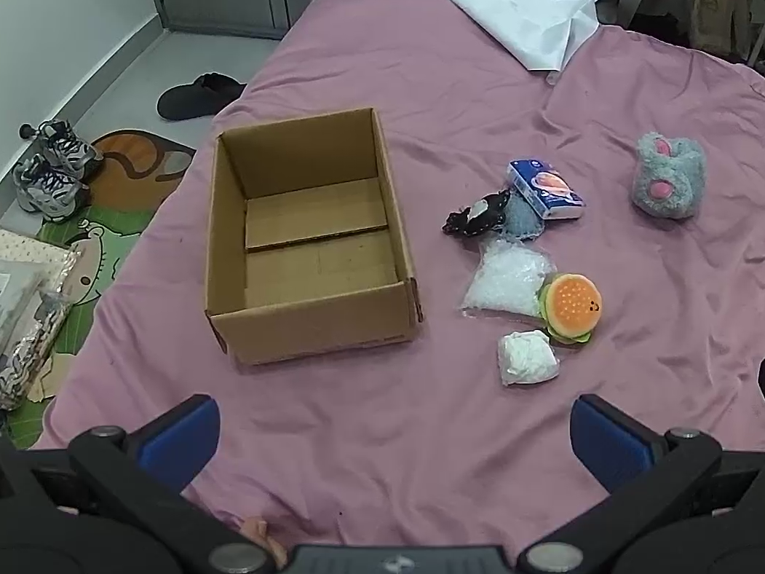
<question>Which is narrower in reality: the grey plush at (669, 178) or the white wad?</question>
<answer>white wad</answer>
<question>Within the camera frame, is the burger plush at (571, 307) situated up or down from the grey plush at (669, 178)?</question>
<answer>down</answer>
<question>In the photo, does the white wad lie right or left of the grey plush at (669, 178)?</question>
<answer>left</answer>
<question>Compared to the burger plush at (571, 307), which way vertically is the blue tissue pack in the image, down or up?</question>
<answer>up</answer>
